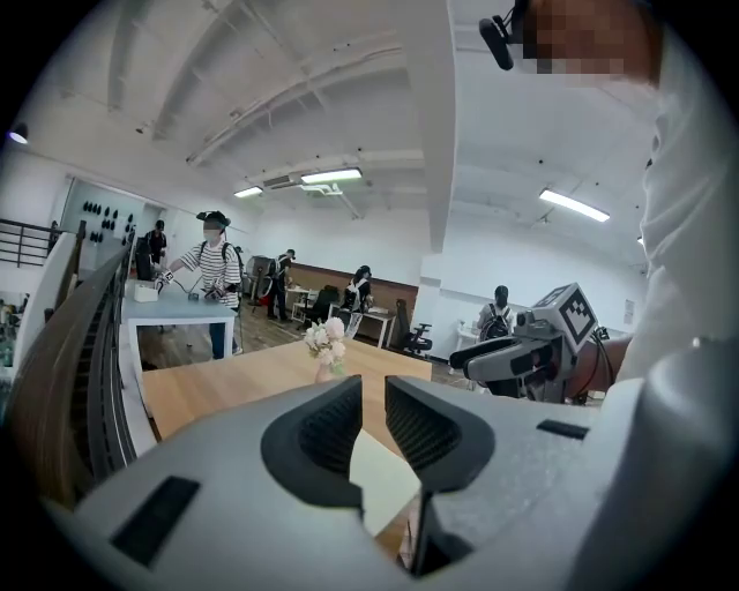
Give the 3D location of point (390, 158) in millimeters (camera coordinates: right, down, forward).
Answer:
(313, -2214, 2484)

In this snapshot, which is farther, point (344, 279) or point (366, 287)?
point (344, 279)

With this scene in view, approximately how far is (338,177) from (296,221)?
8.862 feet

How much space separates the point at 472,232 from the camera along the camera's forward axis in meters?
3.186

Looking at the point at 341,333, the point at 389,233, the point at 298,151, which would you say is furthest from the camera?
the point at 389,233

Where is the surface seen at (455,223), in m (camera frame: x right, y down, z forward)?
(1.744, -1.416, 3.298)

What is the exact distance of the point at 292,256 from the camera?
374.8cm

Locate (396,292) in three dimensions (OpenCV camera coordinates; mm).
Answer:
(532, 37, 3730)

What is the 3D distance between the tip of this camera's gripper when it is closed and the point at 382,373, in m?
0.835

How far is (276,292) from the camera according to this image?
355.0 centimetres

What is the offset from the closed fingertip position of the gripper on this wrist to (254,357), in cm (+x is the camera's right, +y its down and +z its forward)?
(-54.0, 24.8, 56.1)

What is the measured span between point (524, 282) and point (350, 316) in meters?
3.495

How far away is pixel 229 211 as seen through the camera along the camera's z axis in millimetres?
4188

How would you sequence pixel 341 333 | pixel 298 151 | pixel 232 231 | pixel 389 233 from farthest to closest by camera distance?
pixel 232 231
pixel 389 233
pixel 298 151
pixel 341 333

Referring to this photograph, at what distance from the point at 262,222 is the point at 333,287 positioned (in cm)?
370.5

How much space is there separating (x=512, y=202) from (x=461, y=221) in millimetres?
1072

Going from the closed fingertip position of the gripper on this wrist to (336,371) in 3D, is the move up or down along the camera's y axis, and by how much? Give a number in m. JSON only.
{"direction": "down", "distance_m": 0.222}

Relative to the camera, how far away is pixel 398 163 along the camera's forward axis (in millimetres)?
2475

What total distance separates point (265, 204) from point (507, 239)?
279.29 inches

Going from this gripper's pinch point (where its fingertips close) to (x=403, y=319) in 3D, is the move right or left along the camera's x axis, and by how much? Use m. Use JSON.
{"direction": "right", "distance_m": 0.558}

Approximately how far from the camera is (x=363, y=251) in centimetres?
400.4

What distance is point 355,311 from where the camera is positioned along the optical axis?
2.876 m

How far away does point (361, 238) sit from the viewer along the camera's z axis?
4030mm

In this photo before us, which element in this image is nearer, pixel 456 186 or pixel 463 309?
pixel 456 186

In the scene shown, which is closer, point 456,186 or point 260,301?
point 456,186

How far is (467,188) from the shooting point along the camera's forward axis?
2.644 m

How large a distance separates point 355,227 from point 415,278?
1908mm
